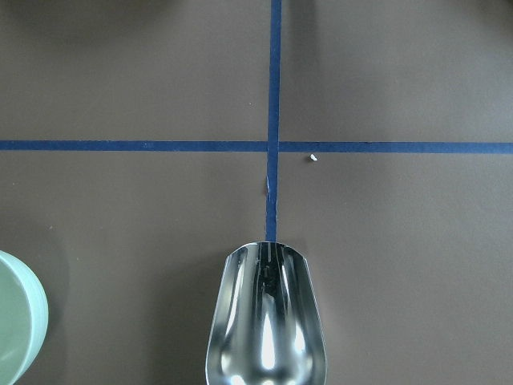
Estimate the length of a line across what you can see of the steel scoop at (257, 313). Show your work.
Real span ~ 8.7 cm
Edge pixels: (215, 313), (317, 313)
Span in the image = 317 - 215 = 102 px
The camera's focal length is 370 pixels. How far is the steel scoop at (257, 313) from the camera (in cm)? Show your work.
Distance = focal length * real span / span in the image = 370 * 8.7 / 102 = 31.6 cm
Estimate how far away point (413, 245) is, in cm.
33.5
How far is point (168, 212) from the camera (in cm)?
35.4
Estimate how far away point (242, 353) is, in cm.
30.9
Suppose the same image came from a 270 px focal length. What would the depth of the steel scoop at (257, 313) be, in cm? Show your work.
Distance = focal length * real span / span in the image = 270 * 8.7 / 102 = 23.0 cm
